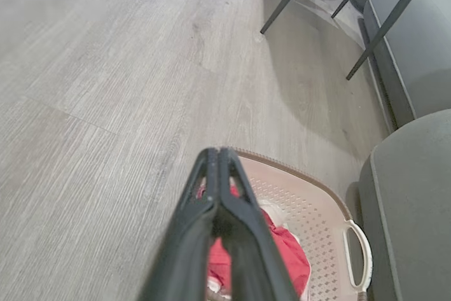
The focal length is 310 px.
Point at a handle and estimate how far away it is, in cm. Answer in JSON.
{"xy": [362, 286], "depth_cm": 45.0}
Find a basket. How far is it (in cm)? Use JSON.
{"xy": [313, 208], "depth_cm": 56.9}
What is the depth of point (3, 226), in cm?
43.1
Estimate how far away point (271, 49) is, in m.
1.058
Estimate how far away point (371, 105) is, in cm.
114.2
